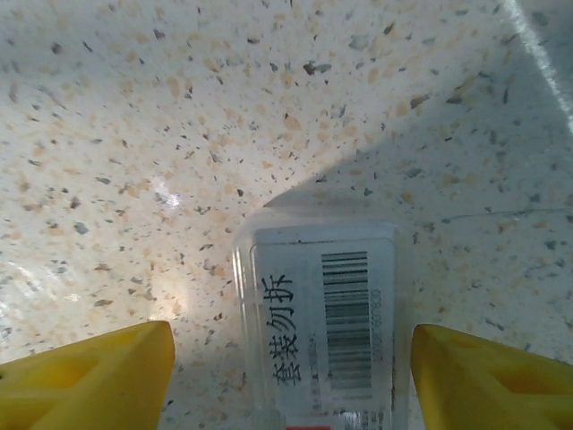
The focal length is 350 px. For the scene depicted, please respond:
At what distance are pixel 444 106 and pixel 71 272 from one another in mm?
112

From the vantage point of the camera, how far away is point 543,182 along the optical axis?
8.8 cm

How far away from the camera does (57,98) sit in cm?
8.9

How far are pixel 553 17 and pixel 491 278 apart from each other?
0.064 m

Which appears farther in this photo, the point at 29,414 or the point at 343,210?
the point at 343,210

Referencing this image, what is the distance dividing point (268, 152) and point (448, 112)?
0.046 meters

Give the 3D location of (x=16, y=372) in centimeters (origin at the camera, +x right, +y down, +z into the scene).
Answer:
(-5.1, 3.0, 6.5)

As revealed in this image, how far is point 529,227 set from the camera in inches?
3.57

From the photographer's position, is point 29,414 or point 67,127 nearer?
point 29,414

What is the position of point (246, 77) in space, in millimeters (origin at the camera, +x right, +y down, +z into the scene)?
(-10, -34, 85)

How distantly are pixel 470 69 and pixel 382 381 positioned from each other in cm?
7.8

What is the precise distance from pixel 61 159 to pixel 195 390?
0.079 metres

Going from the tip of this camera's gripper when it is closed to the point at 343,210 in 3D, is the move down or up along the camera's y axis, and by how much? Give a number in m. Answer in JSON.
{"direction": "up", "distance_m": 0.035}

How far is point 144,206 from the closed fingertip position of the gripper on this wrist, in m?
0.054

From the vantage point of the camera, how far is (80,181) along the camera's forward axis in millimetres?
94

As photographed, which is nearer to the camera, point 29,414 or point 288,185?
point 29,414

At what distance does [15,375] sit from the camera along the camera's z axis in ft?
0.210

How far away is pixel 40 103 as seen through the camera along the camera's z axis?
3.51 inches

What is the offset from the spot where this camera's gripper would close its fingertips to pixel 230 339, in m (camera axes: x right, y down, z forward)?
(-0.018, 0.003, 0.011)

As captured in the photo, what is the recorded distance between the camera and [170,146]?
0.296 ft

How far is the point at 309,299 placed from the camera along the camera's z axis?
0.079 meters

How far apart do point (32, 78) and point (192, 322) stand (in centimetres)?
7.7

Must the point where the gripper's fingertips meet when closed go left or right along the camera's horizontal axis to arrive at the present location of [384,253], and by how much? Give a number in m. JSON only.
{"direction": "right", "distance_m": 0.020}

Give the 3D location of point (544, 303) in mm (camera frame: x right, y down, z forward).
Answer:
(72, 25, 96)

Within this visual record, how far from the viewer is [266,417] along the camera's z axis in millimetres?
89
